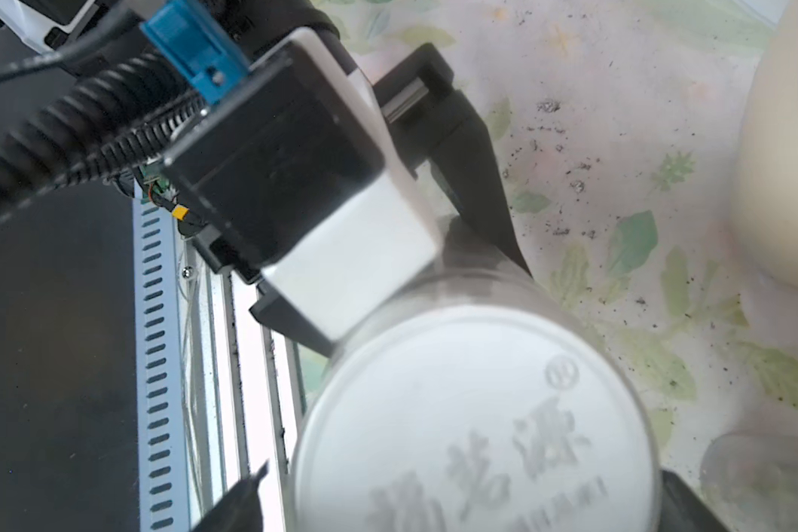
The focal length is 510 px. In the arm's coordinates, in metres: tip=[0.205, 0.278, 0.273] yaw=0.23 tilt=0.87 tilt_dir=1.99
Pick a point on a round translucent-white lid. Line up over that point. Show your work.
Round translucent-white lid: pixel (472, 465)
Where the gripper would land: (454, 499)
Error right in the picture ≈ 0.007 m
Error up in the picture ≈ 0.007 m
Picture right, in the arm's axes = (cos(yaw), sin(yaw)) = (cos(0.23), sin(0.23)) = (0.974, 0.228)
Picture up, in the arm's axes = (-sin(yaw), cos(yaw)) = (-0.228, 0.974)
Move = error right × picture right + error up × picture up = 0.007 × (0.974, 0.228) + 0.007 × (-0.228, 0.974) = (0.005, 0.008) m
New position = tip + move = (0.205, 0.278) + (0.005, 0.008) = (0.210, 0.286) m
Distance to move = √(0.005² + 0.008²) = 0.009 m
Lined up to begin with (within 0.02 m)? 0.009 < 0.02, so yes
